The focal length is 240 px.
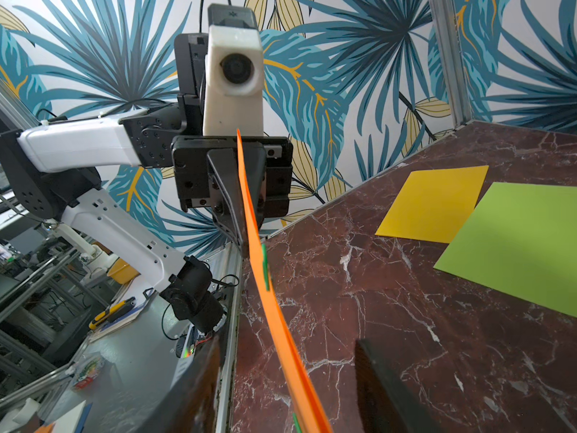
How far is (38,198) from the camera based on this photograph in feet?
1.137

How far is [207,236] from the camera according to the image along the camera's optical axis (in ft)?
2.623

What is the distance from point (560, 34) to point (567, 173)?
225 mm

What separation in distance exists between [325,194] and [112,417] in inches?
27.37

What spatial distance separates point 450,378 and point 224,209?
0.296 metres

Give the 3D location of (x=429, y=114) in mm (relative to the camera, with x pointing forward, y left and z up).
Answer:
(704, -407, 274)

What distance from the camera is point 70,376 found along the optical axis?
2.057 ft

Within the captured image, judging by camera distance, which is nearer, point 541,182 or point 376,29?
point 541,182

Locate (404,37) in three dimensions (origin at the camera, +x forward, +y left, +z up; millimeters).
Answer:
(614, -294, 424)

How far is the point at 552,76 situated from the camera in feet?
1.482

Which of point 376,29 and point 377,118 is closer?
point 376,29

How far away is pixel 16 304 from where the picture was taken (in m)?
1.642

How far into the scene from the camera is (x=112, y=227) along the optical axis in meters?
0.399

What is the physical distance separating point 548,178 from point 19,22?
107.5 cm

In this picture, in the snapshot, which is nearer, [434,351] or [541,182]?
[434,351]

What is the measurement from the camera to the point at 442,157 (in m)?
0.586

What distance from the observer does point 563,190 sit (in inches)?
14.57
